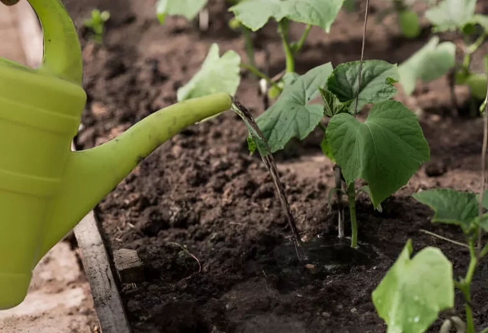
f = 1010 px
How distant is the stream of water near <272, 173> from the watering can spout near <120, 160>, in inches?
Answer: 8.5 inches
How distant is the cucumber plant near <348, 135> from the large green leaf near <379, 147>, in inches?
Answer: 1.4 inches
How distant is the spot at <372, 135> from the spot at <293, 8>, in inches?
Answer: 8.4 inches
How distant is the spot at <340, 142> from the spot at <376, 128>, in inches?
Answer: 1.8 inches
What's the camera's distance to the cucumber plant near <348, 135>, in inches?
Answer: 44.4 inches
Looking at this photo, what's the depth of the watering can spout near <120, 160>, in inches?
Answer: 42.6 inches
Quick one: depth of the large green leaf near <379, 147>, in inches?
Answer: 44.2 inches
